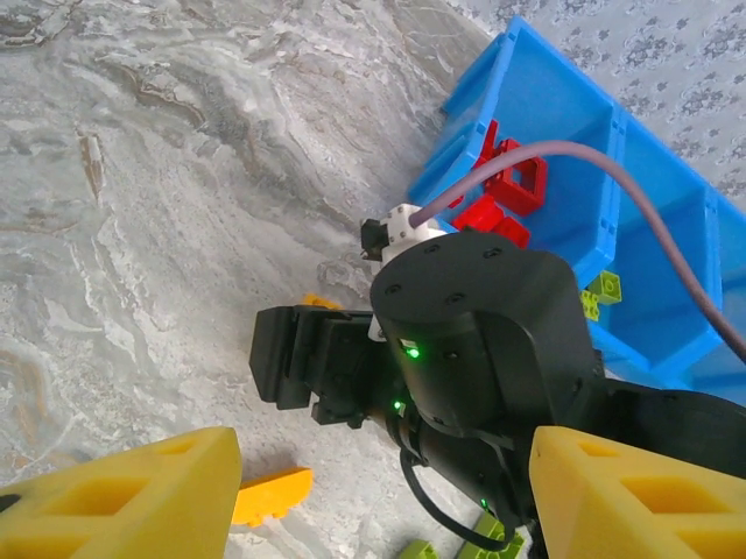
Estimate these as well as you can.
Estimate the left/right move needed to align the gripper with the red lego at (516, 186).
Right 140 millimetres
